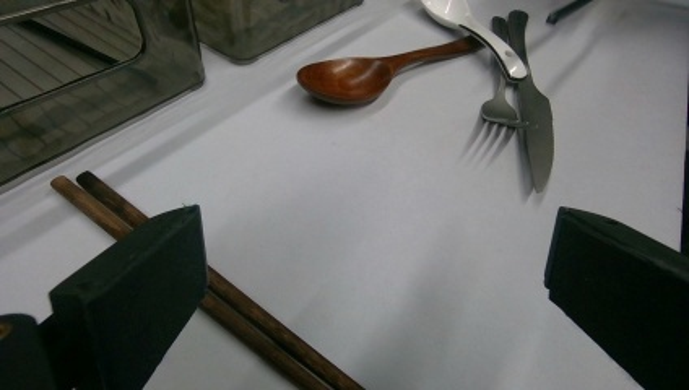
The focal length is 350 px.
camera depth of the spot at (398, 64) - 23.3 centimetres
camera depth of the spot at (590, 49) - 30.1 centimetres
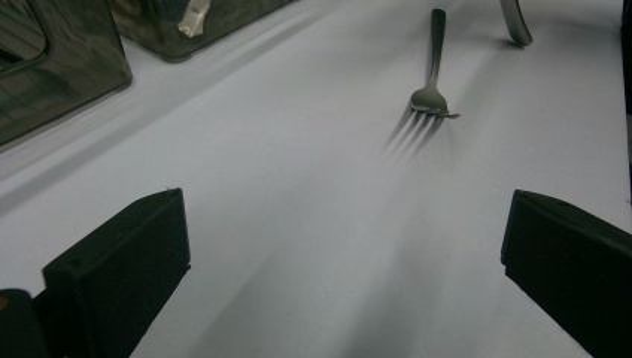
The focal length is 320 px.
camera depth of the spot at (526, 209) - 7.0 centimetres
camera depth of the spot at (39, 117) - 15.1 centimetres
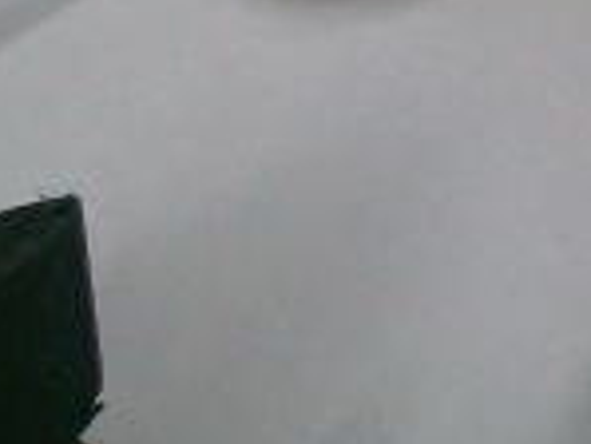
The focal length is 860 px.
camera depth of the spot at (160, 120) - 17.8 centimetres
camera depth of the spot at (585, 291) - 15.6 centimetres
